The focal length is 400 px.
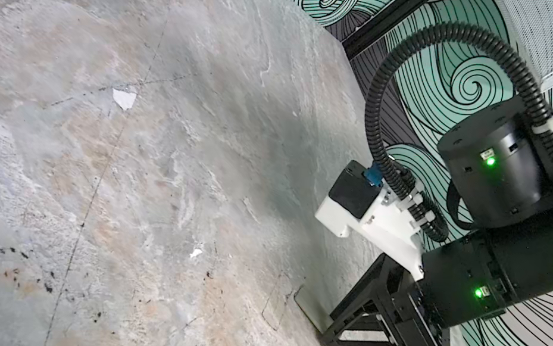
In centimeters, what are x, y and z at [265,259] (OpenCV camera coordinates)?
(-0.8, 6.9, 33.4)

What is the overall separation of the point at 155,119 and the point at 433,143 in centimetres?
61.5

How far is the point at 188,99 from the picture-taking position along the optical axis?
1.186 ft

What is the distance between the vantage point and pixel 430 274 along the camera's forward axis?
275 mm

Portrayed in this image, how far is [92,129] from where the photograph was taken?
0.888 feet

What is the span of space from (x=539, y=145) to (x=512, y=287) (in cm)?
8.9

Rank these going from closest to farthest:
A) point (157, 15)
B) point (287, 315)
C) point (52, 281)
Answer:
point (52, 281)
point (287, 315)
point (157, 15)

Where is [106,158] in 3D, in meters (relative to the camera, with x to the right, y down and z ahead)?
(-0.103, -0.007, 0.268)

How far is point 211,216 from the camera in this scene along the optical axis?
0.311 m

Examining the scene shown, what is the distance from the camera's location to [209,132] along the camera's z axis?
36.1 cm

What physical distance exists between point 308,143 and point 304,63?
176 mm

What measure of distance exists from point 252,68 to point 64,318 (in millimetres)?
340

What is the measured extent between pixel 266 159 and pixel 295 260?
0.102 metres

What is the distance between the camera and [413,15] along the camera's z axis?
83.5cm

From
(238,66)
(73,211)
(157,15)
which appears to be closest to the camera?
(73,211)

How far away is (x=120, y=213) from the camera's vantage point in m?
0.254

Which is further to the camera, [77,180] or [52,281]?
[77,180]

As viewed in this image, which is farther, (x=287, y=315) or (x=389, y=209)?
(x=287, y=315)

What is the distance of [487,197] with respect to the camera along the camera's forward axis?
0.239 m

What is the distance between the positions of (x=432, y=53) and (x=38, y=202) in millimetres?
766

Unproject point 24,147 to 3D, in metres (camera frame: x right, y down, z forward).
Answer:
(-0.129, -0.010, 0.232)

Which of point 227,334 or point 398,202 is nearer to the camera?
point 227,334

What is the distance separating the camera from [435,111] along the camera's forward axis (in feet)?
2.583
